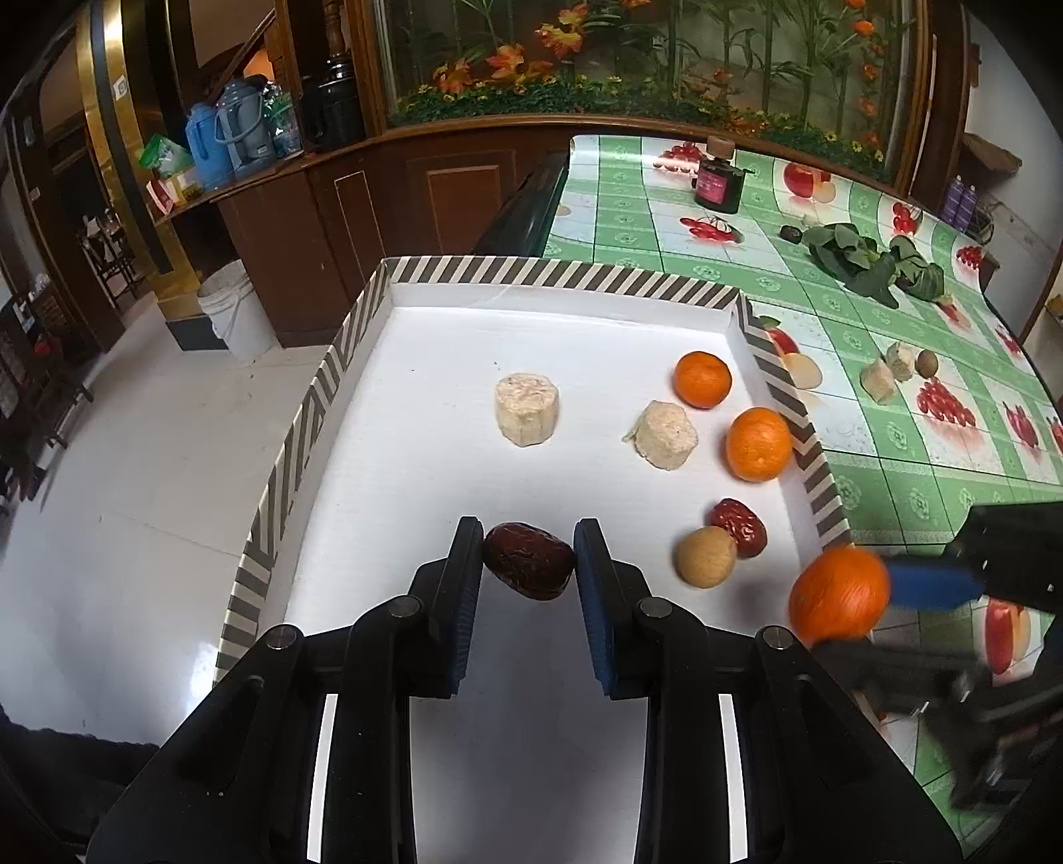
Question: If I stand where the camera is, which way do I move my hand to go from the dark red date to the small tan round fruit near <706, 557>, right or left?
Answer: Right

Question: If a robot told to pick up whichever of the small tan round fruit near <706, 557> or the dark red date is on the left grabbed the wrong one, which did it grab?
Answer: The small tan round fruit

